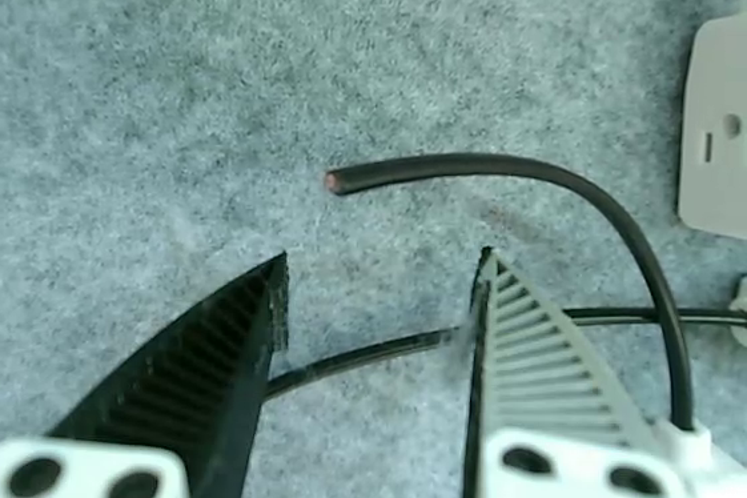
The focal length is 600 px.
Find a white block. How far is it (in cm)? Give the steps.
Position in the image: (715, 129)
Edge pixels: (712, 20), (712, 232)
Span in the image = 232 - 20 = 212 px
Actual span ~ 4.8 cm
Distance = focal length * actual span / span in the image = 600 * 4.8 / 212 = 13.6 cm
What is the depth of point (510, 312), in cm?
10.9
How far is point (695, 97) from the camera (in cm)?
14.0
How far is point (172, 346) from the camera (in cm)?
9.8
